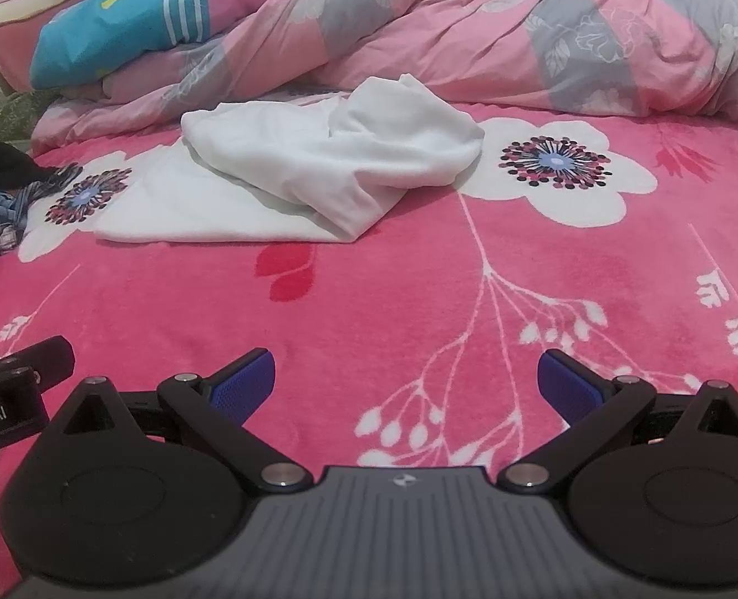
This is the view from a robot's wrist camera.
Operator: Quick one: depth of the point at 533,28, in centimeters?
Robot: about 47.4 cm
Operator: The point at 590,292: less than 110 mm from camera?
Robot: no
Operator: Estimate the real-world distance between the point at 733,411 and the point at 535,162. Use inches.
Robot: about 15.5 in
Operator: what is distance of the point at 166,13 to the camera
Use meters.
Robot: about 0.473 m
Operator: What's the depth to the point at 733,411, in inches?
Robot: about 2.5 in
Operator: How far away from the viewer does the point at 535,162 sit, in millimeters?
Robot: about 402 mm
